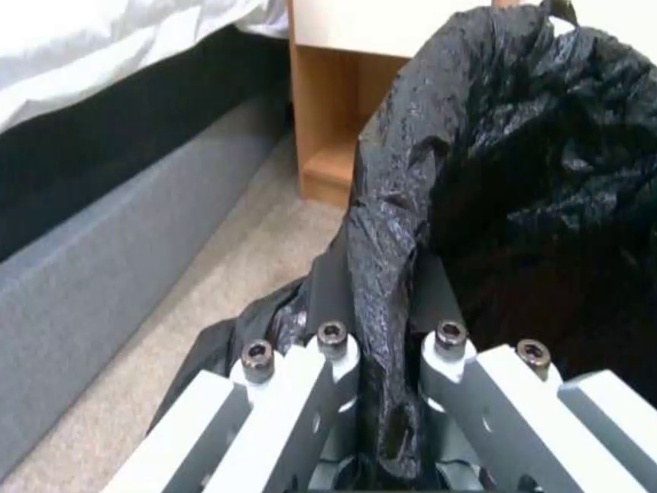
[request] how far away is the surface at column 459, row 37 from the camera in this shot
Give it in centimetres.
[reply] Roughly 12.5 centimetres.
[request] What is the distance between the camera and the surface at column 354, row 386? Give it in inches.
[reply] Roughly 3.6 inches.
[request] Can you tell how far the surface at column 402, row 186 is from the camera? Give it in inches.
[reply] Roughly 4.2 inches.
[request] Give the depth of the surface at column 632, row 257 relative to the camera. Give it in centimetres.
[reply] Roughly 18.3 centimetres.
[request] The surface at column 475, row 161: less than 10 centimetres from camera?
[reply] No.
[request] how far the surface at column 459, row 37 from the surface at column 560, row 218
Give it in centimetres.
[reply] Roughly 9.7 centimetres.
